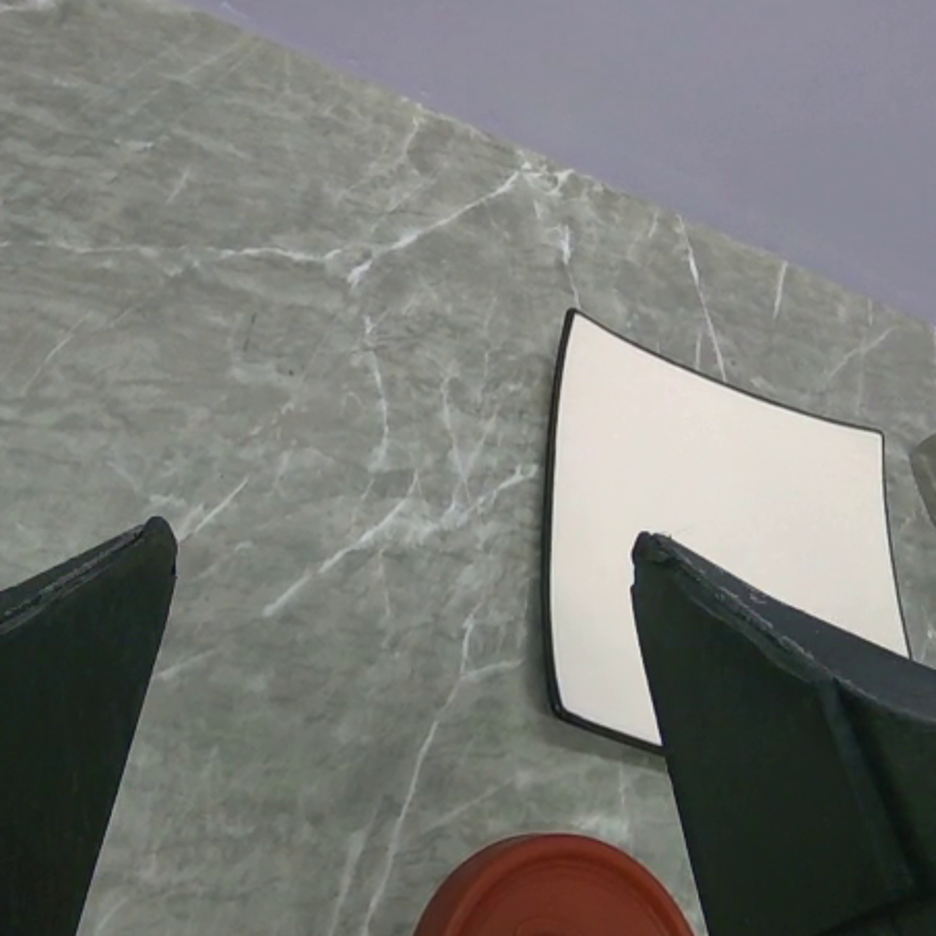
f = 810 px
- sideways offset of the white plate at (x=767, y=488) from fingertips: right: 7in
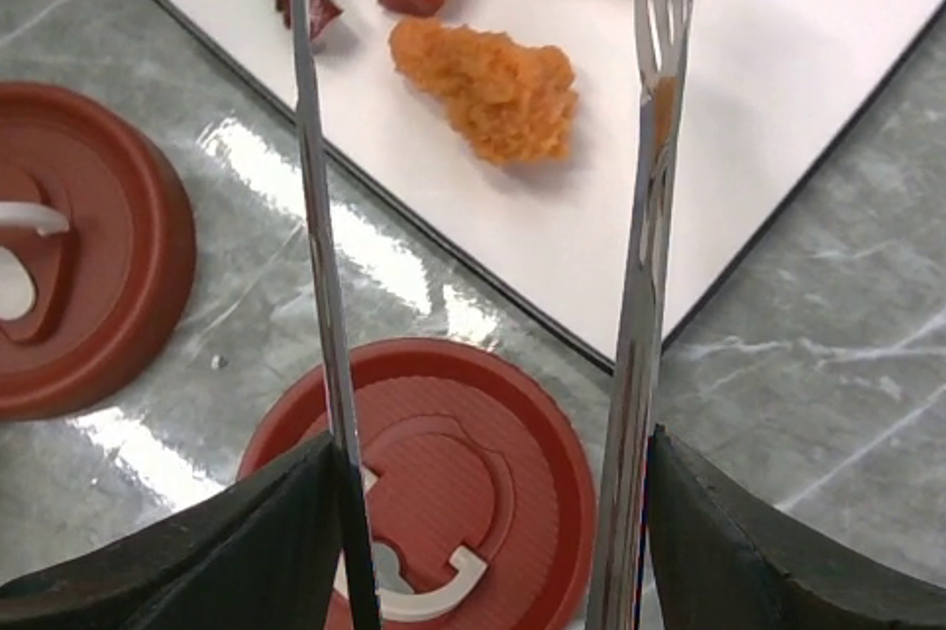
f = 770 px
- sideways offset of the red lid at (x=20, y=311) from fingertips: left: 6in
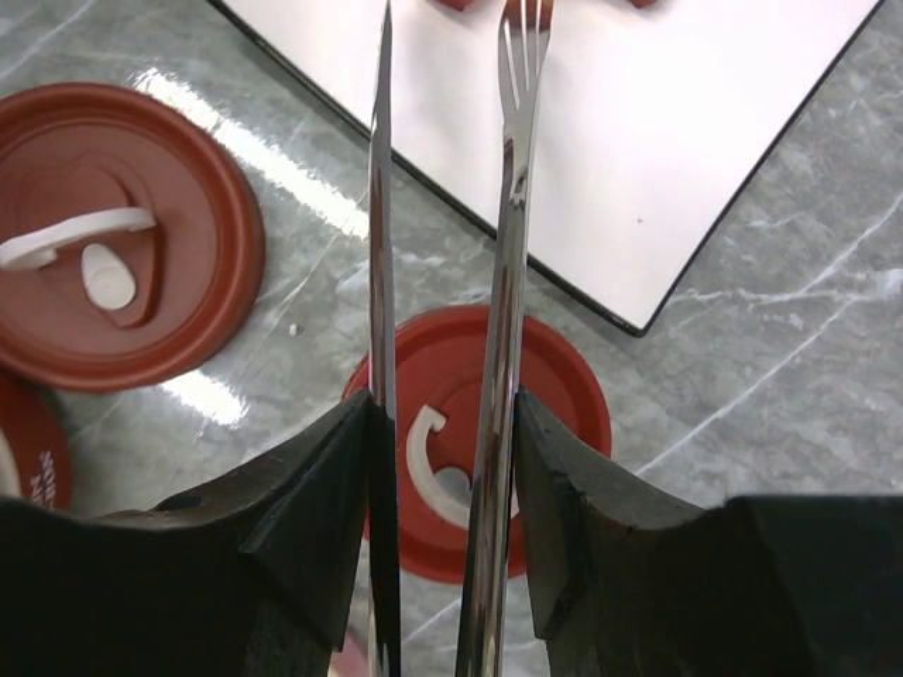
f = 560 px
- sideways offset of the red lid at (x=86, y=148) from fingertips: left: 5in
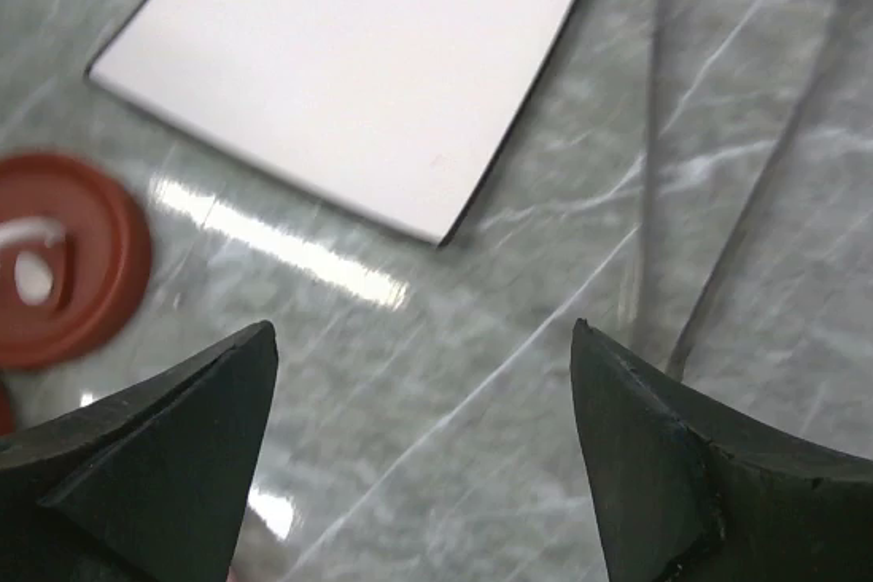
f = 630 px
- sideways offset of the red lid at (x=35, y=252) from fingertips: left: 8in
